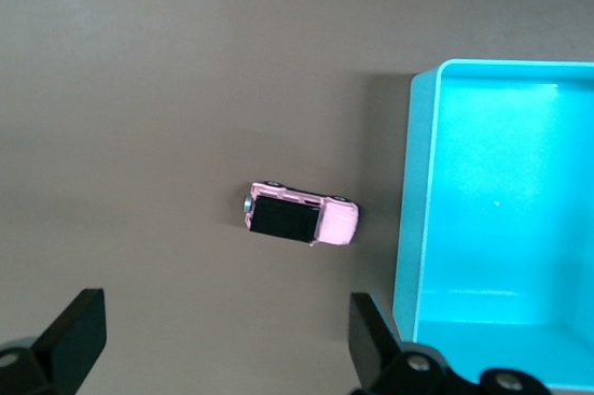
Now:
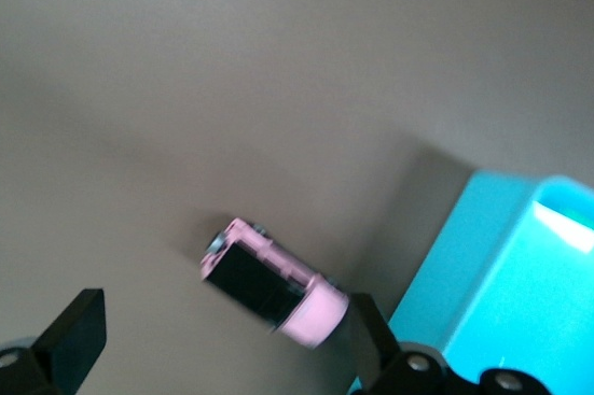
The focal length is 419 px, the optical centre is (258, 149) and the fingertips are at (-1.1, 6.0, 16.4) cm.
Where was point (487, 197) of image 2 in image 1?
[421, 94]
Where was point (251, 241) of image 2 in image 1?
[269, 192]
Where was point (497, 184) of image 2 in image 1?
[423, 82]
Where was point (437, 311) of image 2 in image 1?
[418, 192]
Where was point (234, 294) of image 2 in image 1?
[273, 233]
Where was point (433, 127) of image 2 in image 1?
[369, 60]
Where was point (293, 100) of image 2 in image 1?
[262, 86]
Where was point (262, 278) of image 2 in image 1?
[286, 213]
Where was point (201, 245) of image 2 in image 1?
[239, 211]
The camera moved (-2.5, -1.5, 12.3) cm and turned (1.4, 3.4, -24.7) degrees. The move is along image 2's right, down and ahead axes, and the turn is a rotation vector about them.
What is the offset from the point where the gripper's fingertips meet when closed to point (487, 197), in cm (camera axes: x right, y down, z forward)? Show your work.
In image 1: (421, 94)
Lens distortion: small
Without the rotation = (421, 94) rotated by (-1.4, -3.4, 24.7) degrees = (399, 171)
Shift in x = 399 − 487 = -88 px
Pixels from centre = 399 − 258 = 141 px
Depth = (focal length × move right − pixels from centre × move ahead) / shift = (419 × (-2.5) − 141 × 12.3) / (-88) = (-1047.5 − 1734.3) / (-88) = -2781.8 / (-88) = 31.6 cm
Right of the camera ≈ 17.5 cm
Down from the camera ≈ 3.7 cm
Offset = (right, down, depth) − fingertips = (17.5, 3.7, 31.6) − (-1.1, 6.0, 16.4) = (18.6, -2.3, 15.2) cm
Would the fingertips close on that exact spot? no
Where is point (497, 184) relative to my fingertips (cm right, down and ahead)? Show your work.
In image 1: (423, 82)
Lens distortion: small
Without the rotation = (423, 82) rotated by (-1.4, -3.4, 24.7) degrees = (406, 162)
Shift in x = 406 − 497 = -91 px
Pixels from centre = 406 − 258 = 148 px
Depth = (focal length × move right − pixels from centre × move ahead) / shift = (419 × (-2.5) − 148 × 12.3) / (-91) = (-1047.5 − 1820.4) / (-91) = -2867.9 / (-91) = 31.5 cm
Right of the camera ≈ 18.2 cm
Down from the camera ≈ 2.7 cm
Offset = (right, down, depth) − fingertips = (18.2, 2.7, 31.5) − (-1.1, 6.0, 16.4) = (19.3, -3.3, 15.1) cm
Would the fingertips close on that exact spot? no
